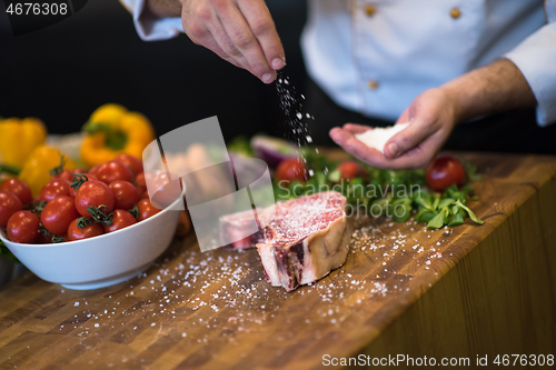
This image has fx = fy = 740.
Along the camera's viewing axis, the red tomato located at (445, 172) is 846 millimetres out.
Along the camera's viewing axis, the spot at (469, 145) is 988 millimetres out.
Along the camera's viewing axis, the cherry tomato located at (93, 197) is 727 millimetres out.
Along the camera's viewing axis, the yellow bell pepper located at (115, 135) is 1120 millimetres out.
Along the camera's viewing axis, the spot at (38, 260) is 747 millimetres out.
